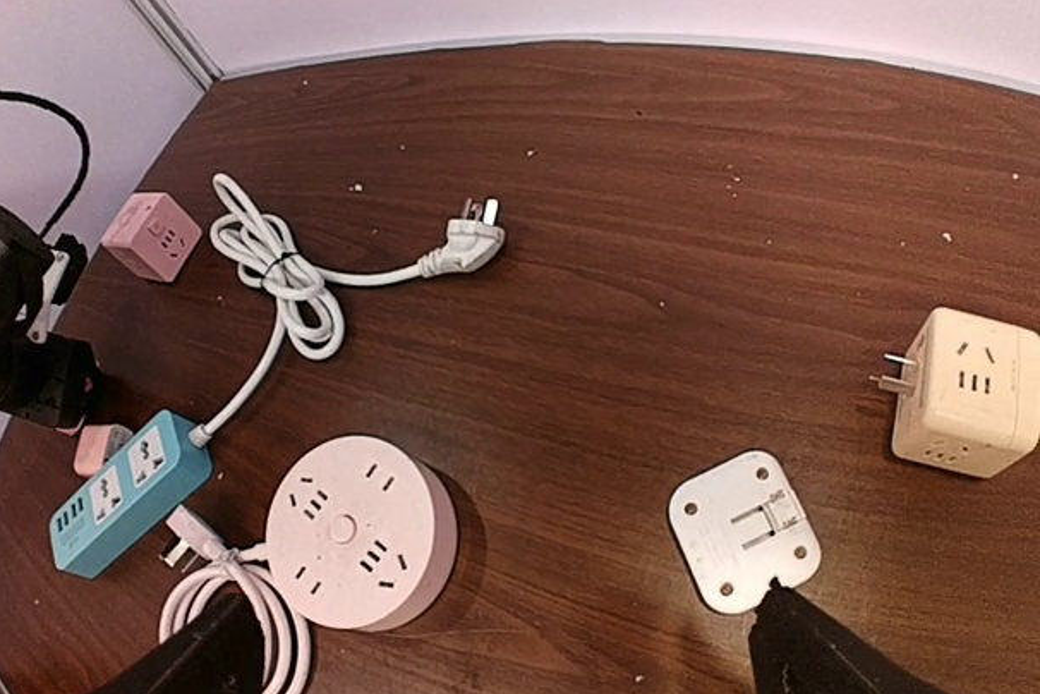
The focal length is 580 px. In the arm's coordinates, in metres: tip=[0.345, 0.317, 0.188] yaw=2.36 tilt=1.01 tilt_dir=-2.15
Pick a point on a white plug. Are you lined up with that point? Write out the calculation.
White plug: pixel (965, 387)
Where the gripper would land if lowered straight down: (631, 641)
Error right in the image ≈ 0.157 m
Error up in the image ≈ 0.071 m
Image right, in the arm's axes = (cos(yaw), sin(yaw)) = (cos(2.36), sin(2.36)) = (-0.710, 0.704)
Image up, in the arm's axes = (-sin(yaw), cos(yaw)) = (-0.704, -0.710)
Move = error right × image right + error up × image up = 0.157 × (-0.710, 0.704) + 0.071 × (-0.704, -0.710) = (-0.161, 0.060) m
Target = tip + move = (0.345, 0.317) + (-0.161, 0.060) = (0.184, 0.377) m
Length of the move = √((-0.161)² + 0.060²) = 0.172 m
Lined up (within 0.02 m)? 0.172 ≥ 0.02, so no
